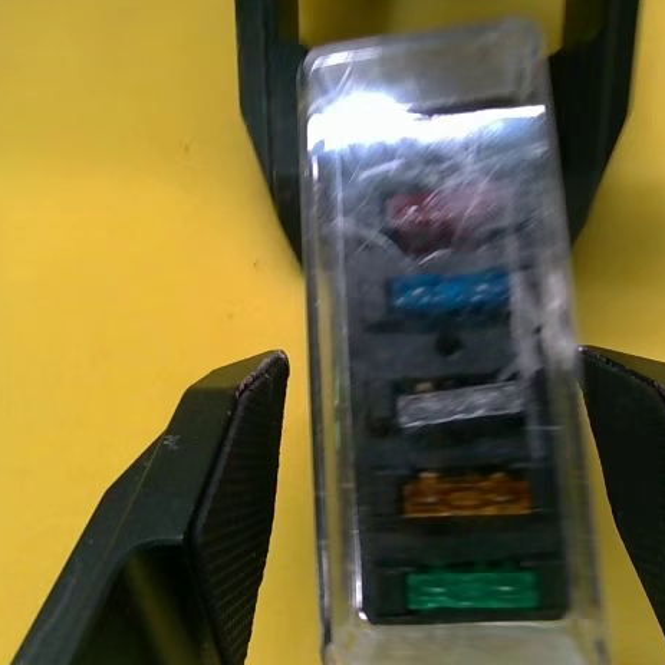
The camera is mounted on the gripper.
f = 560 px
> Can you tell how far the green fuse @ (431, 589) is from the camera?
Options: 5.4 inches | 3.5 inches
3.5 inches
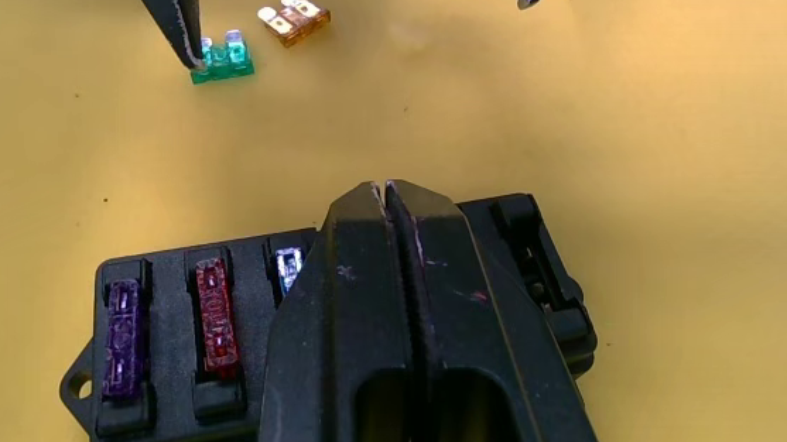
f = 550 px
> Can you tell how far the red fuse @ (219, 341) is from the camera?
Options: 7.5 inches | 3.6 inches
3.6 inches
